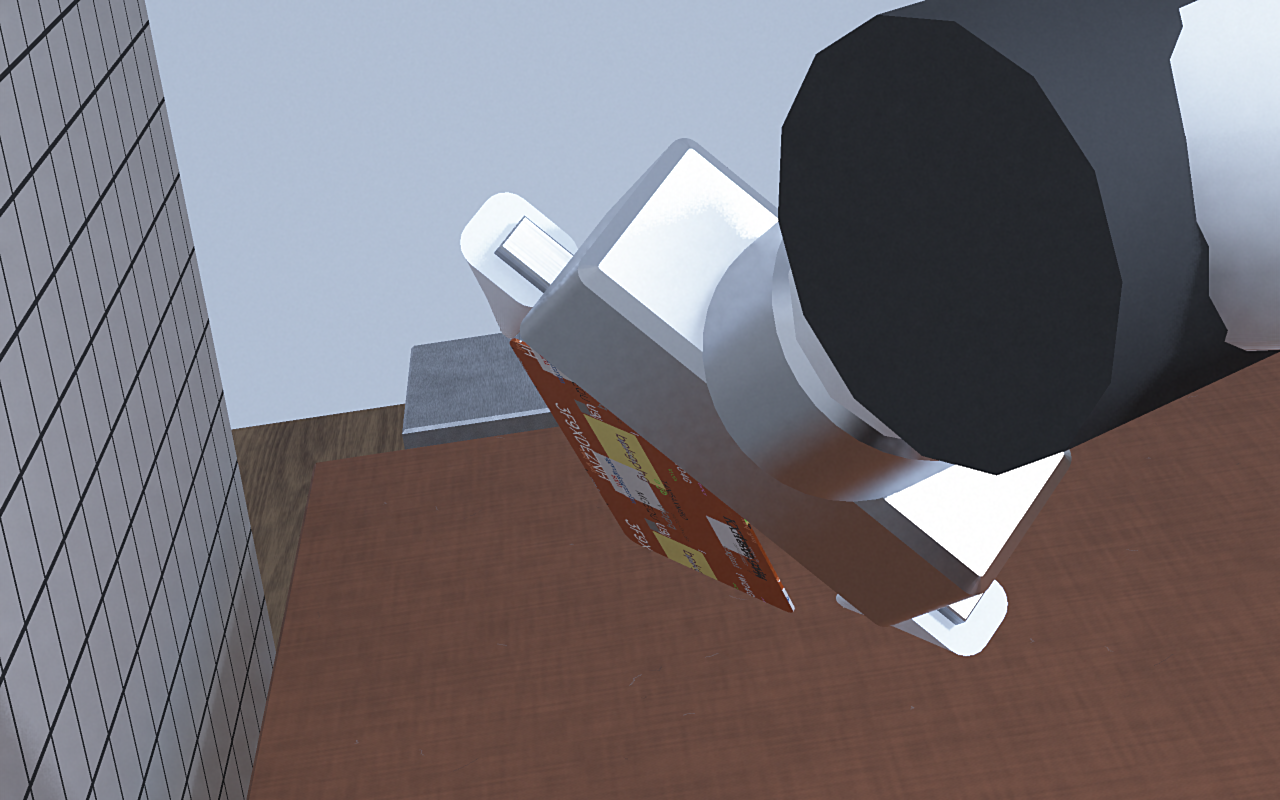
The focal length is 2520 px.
Distance of the card at (654, 490) from the lens?
[A] 6 inches [B] 12 inches [C] 3 inches [D] 24 inches
=> D
What depth would a depth sensor at the camera report for the spot at pixel (387, 688)?
[A] 27 inches [B] 16 inches [C] 46 inches [D] 79 inches
=> C
How much distance separates the camera from the spot at pixel (532, 453)?
[A] 34 inches [B] 57 inches
=> B
Pick the farther one: the spot at pixel (642, 671) or the spot at pixel (914, 297).
[A] the spot at pixel (642, 671) [B] the spot at pixel (914, 297)
=> A
Camera distance of the spot at pixel (936, 317)?
[A] 14 inches [B] 7 inches
=> A
In three-dimensional space, how far apart are the spot at pixel (914, 297) and the spot at pixel (642, 671)?
[A] 15 inches [B] 67 inches [C] 32 inches
=> C
